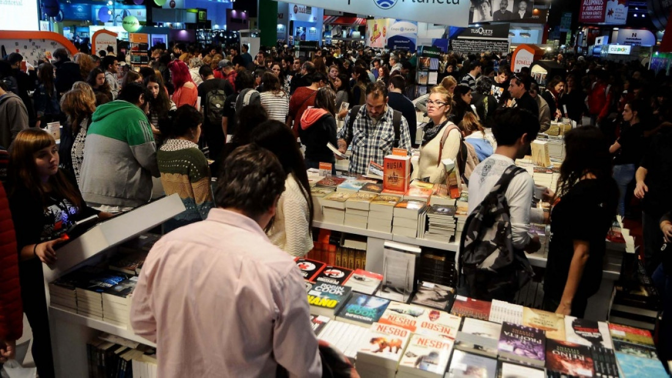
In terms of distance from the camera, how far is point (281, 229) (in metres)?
2.99

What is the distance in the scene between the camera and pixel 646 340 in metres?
2.14

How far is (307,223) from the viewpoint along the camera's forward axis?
297cm

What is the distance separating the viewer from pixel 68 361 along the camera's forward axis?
261 cm

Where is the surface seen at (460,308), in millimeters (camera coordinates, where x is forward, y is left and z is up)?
(2391, -559, -536)

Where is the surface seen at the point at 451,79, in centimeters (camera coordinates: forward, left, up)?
(725, -157, 150)

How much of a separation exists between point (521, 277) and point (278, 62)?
35.3 ft

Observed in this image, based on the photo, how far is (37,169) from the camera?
9.02 feet

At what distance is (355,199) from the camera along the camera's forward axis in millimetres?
3672

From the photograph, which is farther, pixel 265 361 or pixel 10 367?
pixel 10 367

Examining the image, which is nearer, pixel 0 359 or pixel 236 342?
pixel 236 342

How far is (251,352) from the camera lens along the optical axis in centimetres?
145

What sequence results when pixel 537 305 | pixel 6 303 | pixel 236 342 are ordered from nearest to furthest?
pixel 236 342, pixel 6 303, pixel 537 305

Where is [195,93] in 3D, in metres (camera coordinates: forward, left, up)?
(7.30, 1.93, 1.32)

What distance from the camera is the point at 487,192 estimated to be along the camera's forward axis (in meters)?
2.79

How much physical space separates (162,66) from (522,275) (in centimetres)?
977

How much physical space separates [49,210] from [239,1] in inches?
1199

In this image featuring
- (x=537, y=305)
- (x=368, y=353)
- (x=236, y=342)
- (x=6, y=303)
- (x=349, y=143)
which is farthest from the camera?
(x=349, y=143)

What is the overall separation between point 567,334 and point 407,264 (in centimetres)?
73

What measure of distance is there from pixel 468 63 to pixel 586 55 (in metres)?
28.2

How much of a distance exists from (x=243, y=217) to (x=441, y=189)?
2.68 meters

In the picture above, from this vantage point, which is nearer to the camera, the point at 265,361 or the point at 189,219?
the point at 265,361

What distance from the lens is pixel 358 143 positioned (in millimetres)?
4848
